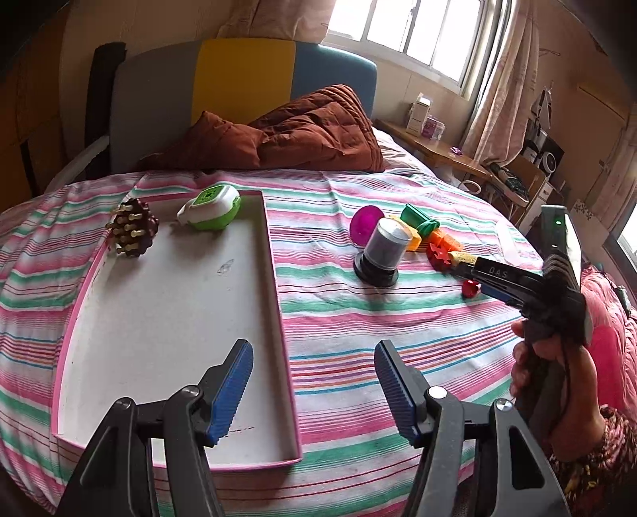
measured depth of the spot at pixel column 271, row 139: 41 centimetres.
camera depth of the spot at pixel column 403, row 369: 9 centimetres.
the brown quilt near column 311, row 127 z-depth: 45 centimetres.
further back: the brown studded brush near column 133, row 229 or the spot at pixel column 391, row 206: The spot at pixel column 391, row 206.
